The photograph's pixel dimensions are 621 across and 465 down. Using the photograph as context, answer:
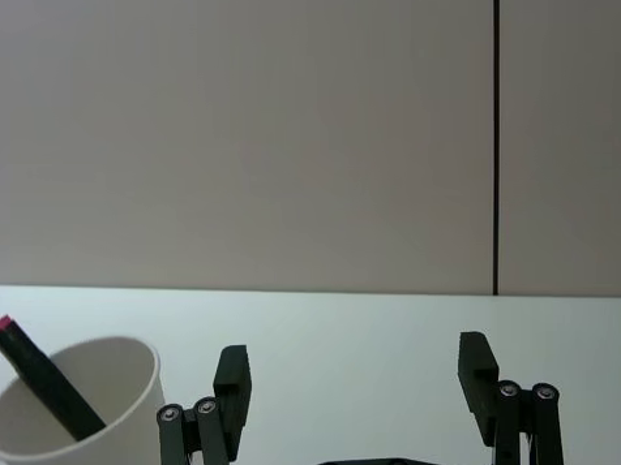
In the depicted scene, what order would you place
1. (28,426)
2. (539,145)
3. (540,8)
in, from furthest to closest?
(539,145), (540,8), (28,426)

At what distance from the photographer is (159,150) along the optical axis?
486 mm

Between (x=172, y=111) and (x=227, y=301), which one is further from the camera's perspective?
(x=227, y=301)

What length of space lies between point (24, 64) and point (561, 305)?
0.534 meters

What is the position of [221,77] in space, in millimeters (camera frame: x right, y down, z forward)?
(-75, -132, 434)

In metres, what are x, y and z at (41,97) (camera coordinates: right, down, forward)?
(-0.251, -0.127, 0.486)

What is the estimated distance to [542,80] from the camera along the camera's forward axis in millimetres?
373

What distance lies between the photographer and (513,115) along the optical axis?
39.1 cm

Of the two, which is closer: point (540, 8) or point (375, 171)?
point (540, 8)

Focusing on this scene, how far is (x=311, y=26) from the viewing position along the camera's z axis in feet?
1.292

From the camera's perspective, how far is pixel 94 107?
1.570 ft

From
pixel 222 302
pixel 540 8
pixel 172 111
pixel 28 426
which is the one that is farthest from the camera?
pixel 222 302

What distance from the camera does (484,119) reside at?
398 mm

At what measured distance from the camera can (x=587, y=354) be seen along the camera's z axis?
0.402 metres

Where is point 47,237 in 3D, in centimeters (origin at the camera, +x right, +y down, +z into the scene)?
(-28.6, 0.5, 57.8)

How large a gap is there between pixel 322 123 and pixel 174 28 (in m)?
0.145

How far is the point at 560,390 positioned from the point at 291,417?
20.3 centimetres

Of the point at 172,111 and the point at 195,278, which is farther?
the point at 195,278

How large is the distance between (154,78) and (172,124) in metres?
0.043

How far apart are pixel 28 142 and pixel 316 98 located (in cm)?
30.0

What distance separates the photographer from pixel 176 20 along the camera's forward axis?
0.417 m

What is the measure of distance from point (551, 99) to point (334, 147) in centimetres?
17.8

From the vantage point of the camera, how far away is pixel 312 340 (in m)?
0.469
